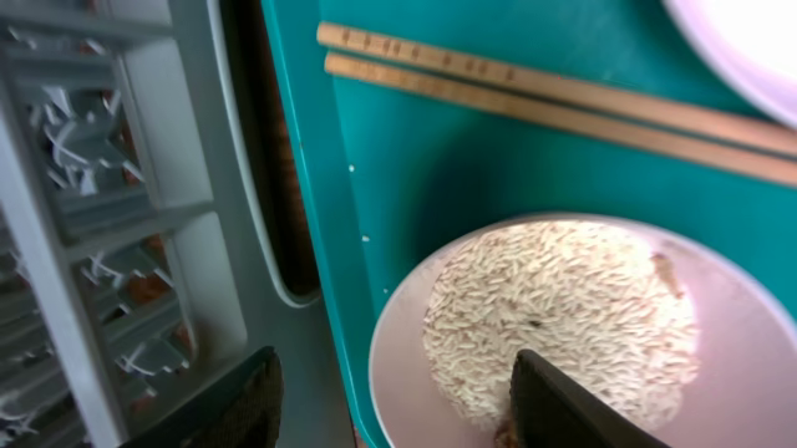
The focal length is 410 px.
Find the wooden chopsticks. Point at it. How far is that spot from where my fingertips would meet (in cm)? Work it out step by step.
Where the fingertips would meet: at (394, 370), depth: about 9.5 cm
Wooden chopsticks: at (562, 92), depth: about 13.2 cm
Forward = object depth - fingertip depth = 13.2 - 9.5 = 3.7 cm
Right of the fingertips: about 5.5 cm
Down from the fingertips: about -7.7 cm
Straight-line distance = sqrt(forward^2 + right^2 + down^2) = sqrt(3.7^2 + 5.5^2 + (-7.7)^2) = 10.2 cm
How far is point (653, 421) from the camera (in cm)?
14.3
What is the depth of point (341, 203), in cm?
16.7
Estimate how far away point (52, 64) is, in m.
0.094
